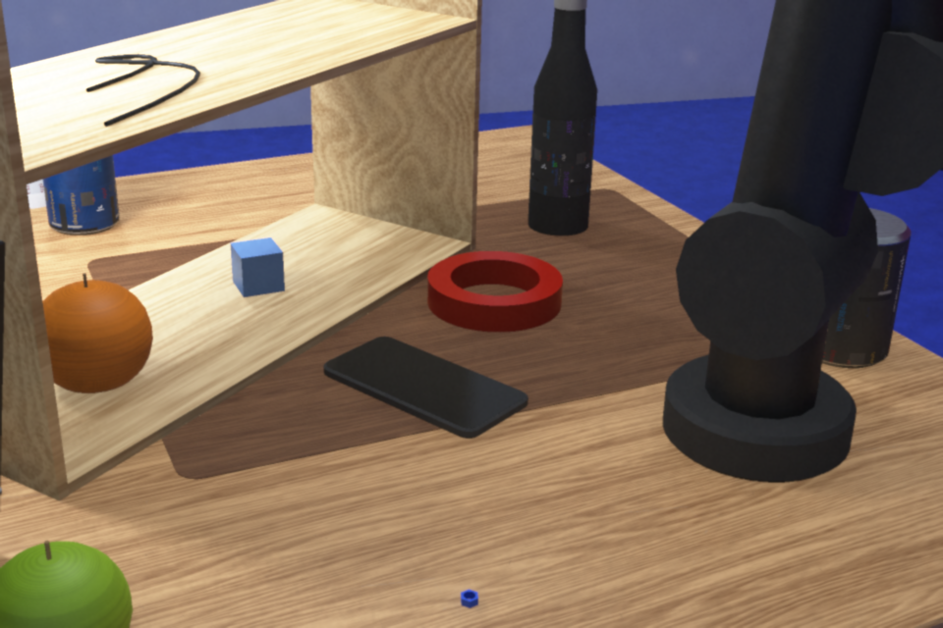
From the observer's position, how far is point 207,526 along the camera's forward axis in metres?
0.772

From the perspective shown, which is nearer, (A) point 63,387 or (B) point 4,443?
(B) point 4,443

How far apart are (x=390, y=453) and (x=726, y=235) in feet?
0.876

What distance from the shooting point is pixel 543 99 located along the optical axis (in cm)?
116.6

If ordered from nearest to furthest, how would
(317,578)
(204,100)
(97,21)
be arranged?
1. (317,578)
2. (204,100)
3. (97,21)

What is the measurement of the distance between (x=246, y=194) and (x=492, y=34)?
320.9 cm

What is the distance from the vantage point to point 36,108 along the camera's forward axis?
815 mm

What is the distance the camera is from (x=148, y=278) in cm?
110.3

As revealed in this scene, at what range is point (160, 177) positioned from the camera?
1344mm

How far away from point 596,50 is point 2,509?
3956 millimetres

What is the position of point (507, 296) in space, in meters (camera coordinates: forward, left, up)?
(1.027, -0.029, 0.014)

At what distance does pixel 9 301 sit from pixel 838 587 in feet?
1.690

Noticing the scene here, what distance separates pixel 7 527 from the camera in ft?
2.513

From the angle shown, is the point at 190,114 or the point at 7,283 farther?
the point at 190,114

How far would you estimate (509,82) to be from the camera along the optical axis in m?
4.473

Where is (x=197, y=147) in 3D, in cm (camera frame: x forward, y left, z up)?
(407.0, 88.7, 54.0)

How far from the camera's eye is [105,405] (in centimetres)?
88.4
